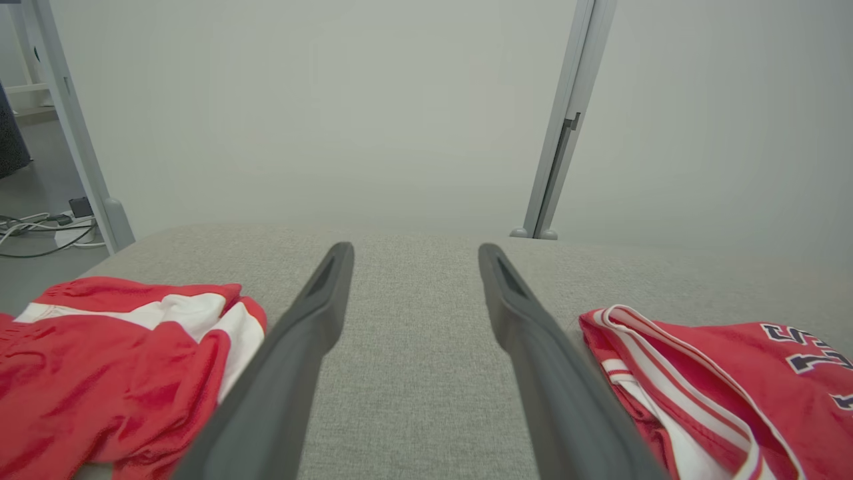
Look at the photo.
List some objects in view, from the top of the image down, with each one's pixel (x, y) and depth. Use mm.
- black power adapter: [80, 207], 1042 mm
- red and white garment: [126, 374], 191 mm
- red and white garment: [762, 401], 195 mm

